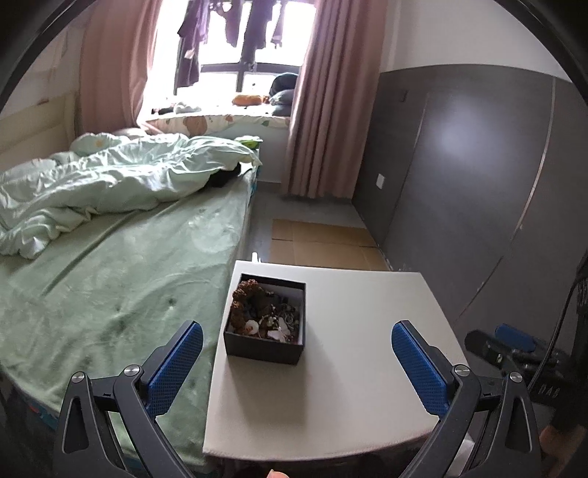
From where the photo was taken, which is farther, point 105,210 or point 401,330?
point 105,210

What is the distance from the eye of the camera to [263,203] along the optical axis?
1.655m

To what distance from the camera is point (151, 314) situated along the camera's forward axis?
1.025ft

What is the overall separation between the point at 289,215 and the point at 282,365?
1348 mm

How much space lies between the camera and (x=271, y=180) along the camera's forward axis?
176.2 cm

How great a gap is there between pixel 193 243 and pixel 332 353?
1.226 ft

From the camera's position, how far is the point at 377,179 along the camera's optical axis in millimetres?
1412

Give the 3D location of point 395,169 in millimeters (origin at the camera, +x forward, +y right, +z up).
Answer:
(1174, 591, 510)

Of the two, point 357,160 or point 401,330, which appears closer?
point 401,330

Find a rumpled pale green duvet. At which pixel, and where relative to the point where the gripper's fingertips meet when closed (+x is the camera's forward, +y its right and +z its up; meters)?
(110, 177), offset (0.400, -0.614, 0.297)

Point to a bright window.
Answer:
(223, 53)

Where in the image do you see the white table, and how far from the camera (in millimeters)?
[353, 368], 300 millimeters

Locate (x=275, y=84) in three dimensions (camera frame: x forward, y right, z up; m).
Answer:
(1.516, -0.176, 1.456)

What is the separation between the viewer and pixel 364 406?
0.249 metres

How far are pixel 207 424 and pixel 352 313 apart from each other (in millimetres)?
295

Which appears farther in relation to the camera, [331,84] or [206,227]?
[331,84]

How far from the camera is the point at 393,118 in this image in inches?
45.23

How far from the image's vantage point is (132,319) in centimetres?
29.1

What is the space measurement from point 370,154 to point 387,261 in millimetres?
810

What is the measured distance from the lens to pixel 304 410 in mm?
239
